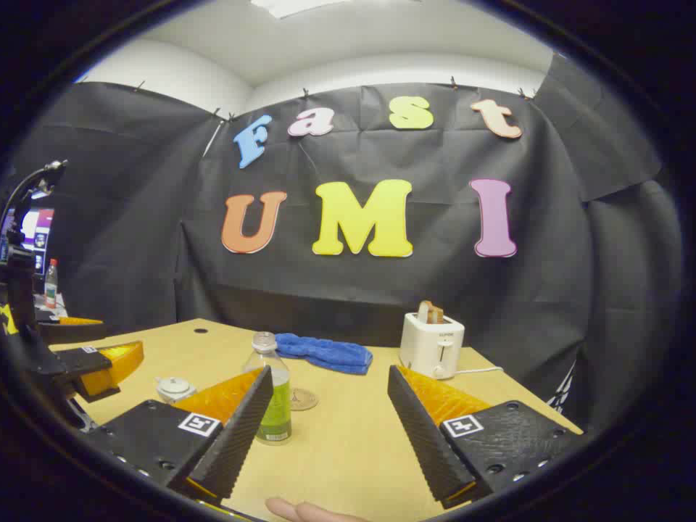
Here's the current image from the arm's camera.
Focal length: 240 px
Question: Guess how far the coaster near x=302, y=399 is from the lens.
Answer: about 37.2 centimeters

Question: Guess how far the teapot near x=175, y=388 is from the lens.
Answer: about 22.9 centimeters

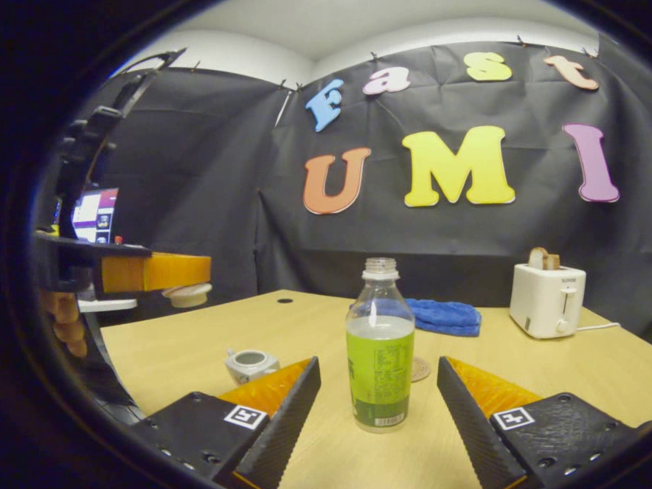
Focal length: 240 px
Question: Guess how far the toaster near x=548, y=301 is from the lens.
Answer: about 28.4 centimeters

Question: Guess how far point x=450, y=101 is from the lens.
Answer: about 66.0 centimeters

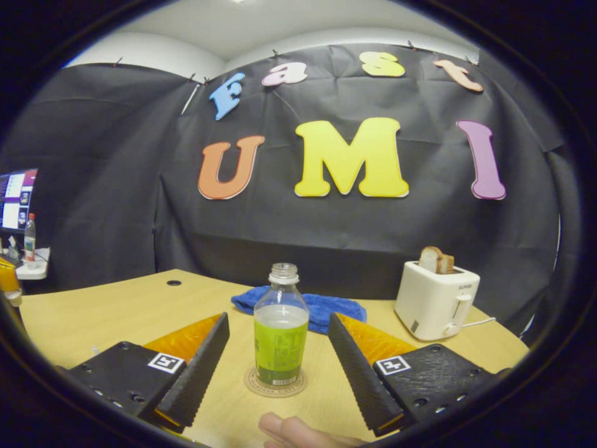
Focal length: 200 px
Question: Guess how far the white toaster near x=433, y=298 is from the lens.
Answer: about 28.9 centimeters

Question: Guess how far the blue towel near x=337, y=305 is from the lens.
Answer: about 46.0 centimeters

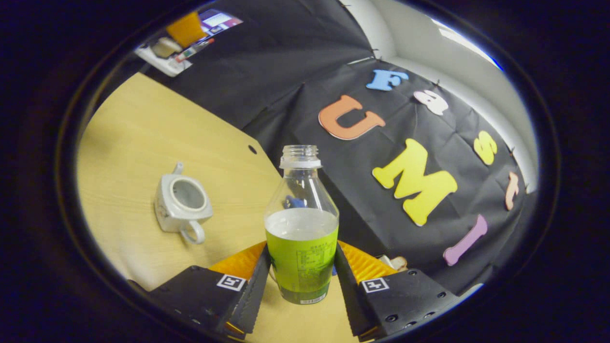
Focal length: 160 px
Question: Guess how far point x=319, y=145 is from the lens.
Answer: about 81.3 centimeters

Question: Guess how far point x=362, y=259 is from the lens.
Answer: about 9.5 centimeters

